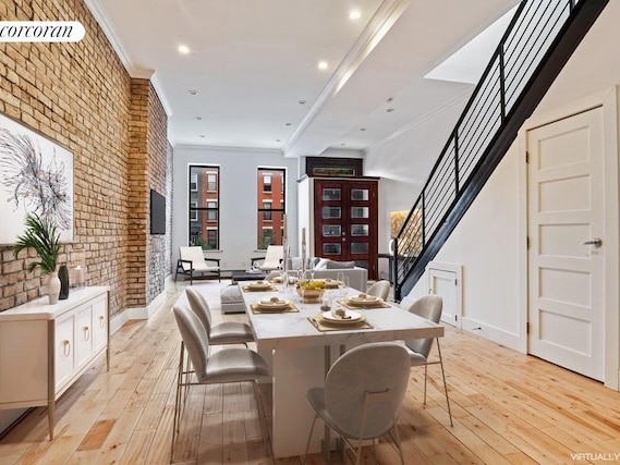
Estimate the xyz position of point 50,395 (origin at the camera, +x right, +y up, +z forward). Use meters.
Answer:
(-1.55, -0.98, 2.25)

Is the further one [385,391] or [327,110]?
[327,110]

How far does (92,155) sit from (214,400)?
2.78 meters

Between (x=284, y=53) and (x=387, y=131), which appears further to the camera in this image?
(x=387, y=131)

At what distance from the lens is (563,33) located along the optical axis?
10.6 ft

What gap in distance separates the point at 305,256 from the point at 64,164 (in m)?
2.28

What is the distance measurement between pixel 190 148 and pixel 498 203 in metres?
7.89

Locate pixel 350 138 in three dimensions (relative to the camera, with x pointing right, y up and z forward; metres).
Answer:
(0.98, 2.27, 9.03)

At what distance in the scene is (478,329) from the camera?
172 inches

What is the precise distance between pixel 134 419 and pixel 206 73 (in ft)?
14.6

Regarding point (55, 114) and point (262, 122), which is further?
point (262, 122)

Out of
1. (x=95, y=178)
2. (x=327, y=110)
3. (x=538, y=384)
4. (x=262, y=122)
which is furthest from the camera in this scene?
(x=262, y=122)

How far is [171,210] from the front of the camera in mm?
9383

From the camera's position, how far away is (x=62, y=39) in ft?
6.72

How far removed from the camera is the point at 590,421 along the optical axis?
2.39m

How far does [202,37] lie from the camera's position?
4271 millimetres

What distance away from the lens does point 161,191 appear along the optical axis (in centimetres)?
681

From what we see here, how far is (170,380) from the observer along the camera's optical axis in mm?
3157

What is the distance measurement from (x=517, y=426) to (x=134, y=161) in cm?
520

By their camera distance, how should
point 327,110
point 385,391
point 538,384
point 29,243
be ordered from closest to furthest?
point 385,391, point 29,243, point 538,384, point 327,110

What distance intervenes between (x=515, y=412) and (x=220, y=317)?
3823 millimetres

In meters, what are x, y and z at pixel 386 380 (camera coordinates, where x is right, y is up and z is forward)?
(0.31, -0.60, 1.51)

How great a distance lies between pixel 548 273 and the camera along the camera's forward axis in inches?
138
